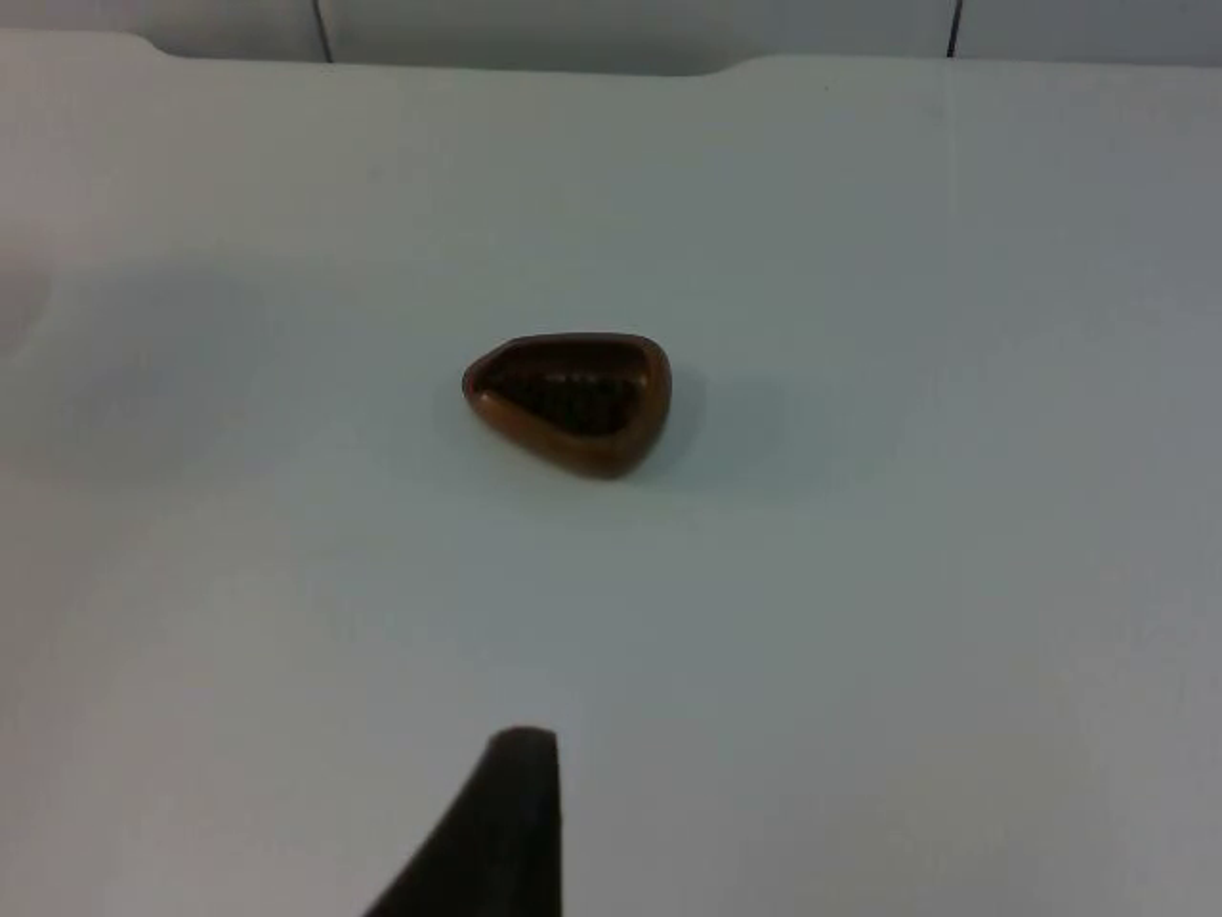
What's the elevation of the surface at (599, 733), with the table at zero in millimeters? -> 0
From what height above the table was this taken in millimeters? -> 386
